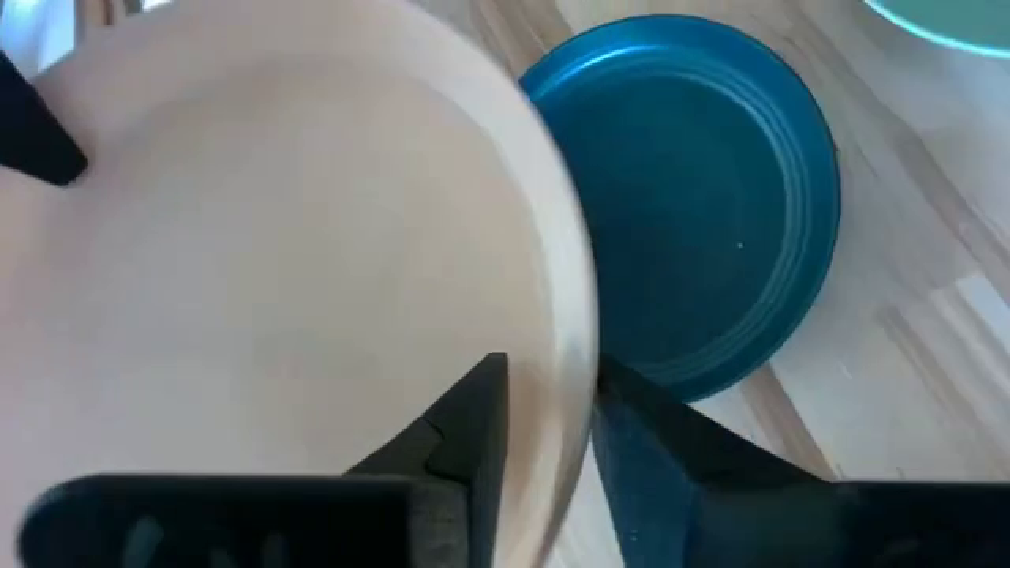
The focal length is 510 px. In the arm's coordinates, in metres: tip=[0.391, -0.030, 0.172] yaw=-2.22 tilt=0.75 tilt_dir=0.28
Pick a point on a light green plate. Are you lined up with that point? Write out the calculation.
Light green plate: at (966, 24)
Where the gripper would land if it went straight down: (555, 377)
Offset right in the picture ≈ 0.085 m
Offset up in the picture ≈ 0.122 m
Picture right, in the arm's axes = (cos(yaw), sin(yaw)) = (cos(-2.22), sin(-2.22)) = (-0.605, -0.797)
Picture up, in the arm's axes = (-sin(yaw), cos(yaw)) = (0.797, -0.605)
Move = offset right * picture right + offset up * picture up = 0.085 * (-0.605, -0.797) + 0.122 * (0.797, -0.605) = (0.046, -0.142) m
Target = tip + move = (0.391, -0.030) + (0.046, -0.142) = (0.437, -0.172) m
Distance to move = sqrt(0.046^2 + (-0.142)^2) = 0.149 m
Lined up (within 0.02 m)? 0.149 >= 0.02, so no
